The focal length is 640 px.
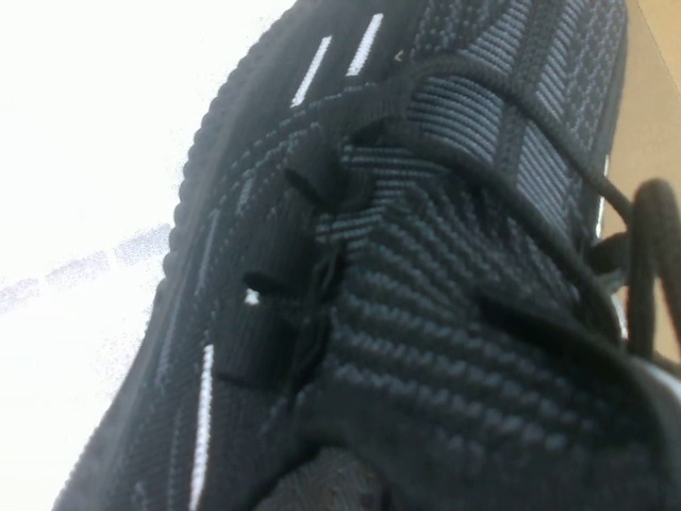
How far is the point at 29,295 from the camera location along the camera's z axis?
36.6 cm

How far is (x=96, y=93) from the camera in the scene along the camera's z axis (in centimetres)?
38.8

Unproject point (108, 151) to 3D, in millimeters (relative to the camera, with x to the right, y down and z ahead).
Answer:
(-133, -67, 384)

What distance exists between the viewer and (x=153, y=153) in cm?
38.8

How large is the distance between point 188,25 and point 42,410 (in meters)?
0.246

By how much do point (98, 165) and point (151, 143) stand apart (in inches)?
1.32

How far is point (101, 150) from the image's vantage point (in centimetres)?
38.4

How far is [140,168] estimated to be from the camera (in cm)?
38.6

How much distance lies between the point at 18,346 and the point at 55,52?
0.176m

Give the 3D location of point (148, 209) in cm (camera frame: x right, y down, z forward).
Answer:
(-10.9, -3.2, 38.2)

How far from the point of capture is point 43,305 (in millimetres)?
366

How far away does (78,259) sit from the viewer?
372 mm

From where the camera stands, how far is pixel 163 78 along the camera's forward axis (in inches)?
15.60

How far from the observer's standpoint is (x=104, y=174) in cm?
38.2

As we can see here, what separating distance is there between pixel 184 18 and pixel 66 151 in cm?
11.1

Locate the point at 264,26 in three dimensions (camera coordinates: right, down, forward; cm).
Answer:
(-4.3, -15.1, 41.1)

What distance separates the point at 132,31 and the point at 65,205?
0.116 m

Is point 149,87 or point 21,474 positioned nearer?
point 21,474

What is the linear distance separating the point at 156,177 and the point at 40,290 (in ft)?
0.302
